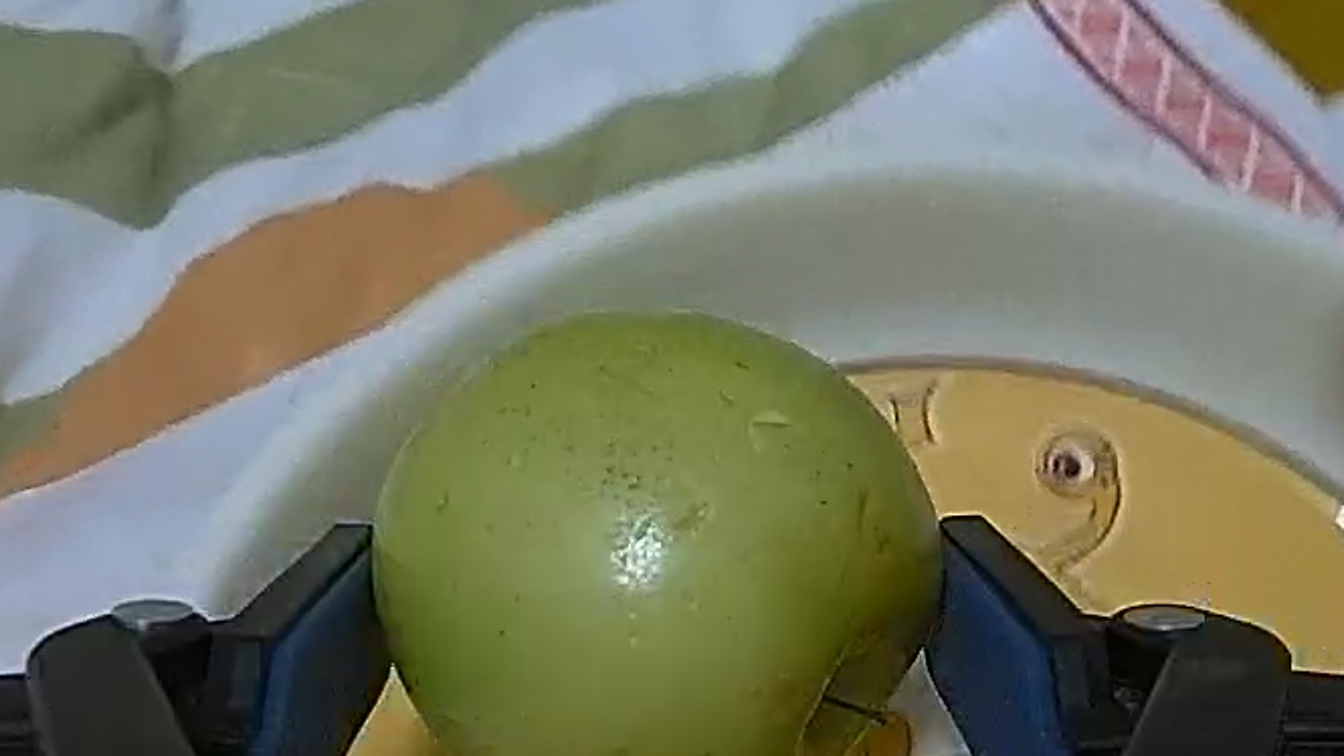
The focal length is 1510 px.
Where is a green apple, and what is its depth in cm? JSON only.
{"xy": [655, 558], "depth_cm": 12.3}
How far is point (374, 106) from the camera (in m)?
0.504
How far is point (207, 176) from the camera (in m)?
0.492
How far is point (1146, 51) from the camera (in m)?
0.265
